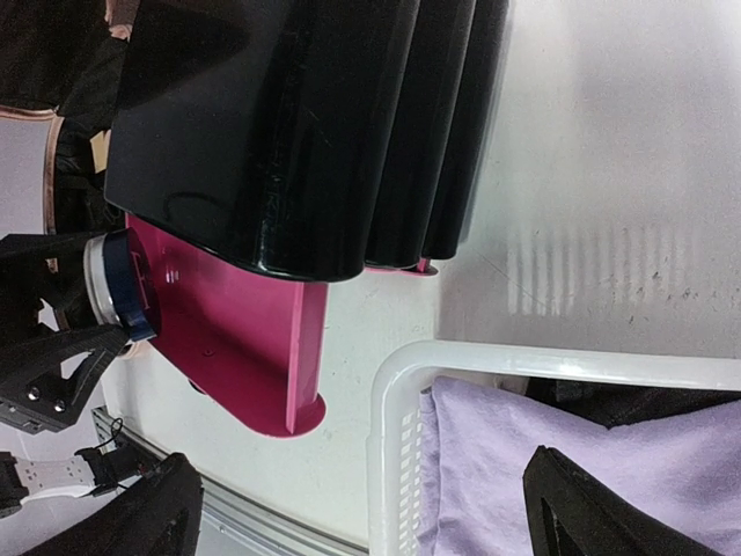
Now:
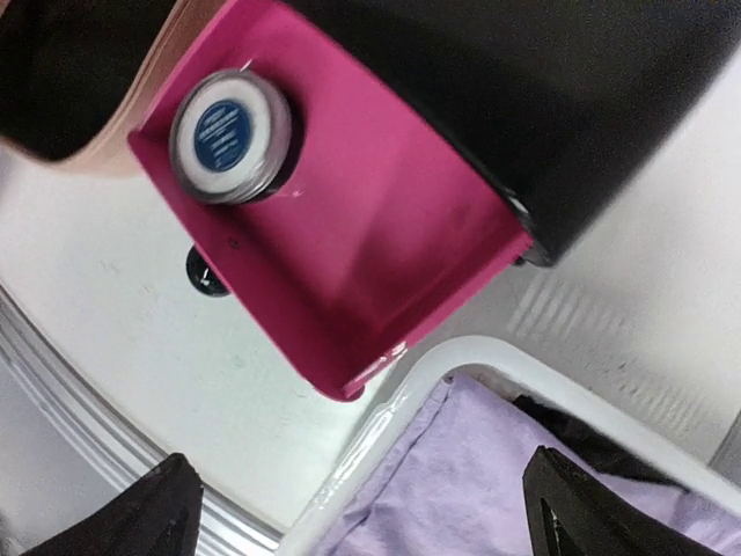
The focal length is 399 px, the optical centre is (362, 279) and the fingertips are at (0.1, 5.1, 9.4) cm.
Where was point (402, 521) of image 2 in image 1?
[470, 529]
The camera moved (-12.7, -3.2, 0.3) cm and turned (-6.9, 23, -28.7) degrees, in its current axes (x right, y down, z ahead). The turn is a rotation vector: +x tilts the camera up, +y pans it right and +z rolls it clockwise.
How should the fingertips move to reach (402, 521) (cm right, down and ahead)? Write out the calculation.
Same point in image 1: (470, 529)
Lens distortion: large, but it mostly cancels out here
With the camera's turn undone = (470, 529) rotated by (6.9, -23, 28.7) degrees = (194, 455)
Parallax in x = 194 − 402 = -208 px
Pixels from centre = 194 − 362 = -168 px
Depth = (focal length × move right − pixels from centre × move ahead) / parallax = (399 × (-12.7) − (-168) × 0.3) / (-208) = (-5067.3 − (-50.4)) / (-208) = -5016.9 / (-208) = 24.1 cm
Right of the camera ≈ 2.8 cm
Down from the camera ≈ 16.8 cm
Offset = (right, down, depth) − fingertips = (2.8, 16.8, 24.1) − (0.1, 5.1, 9.4) = (2.7, 11.7, 14.7) cm
Between the fingers? no
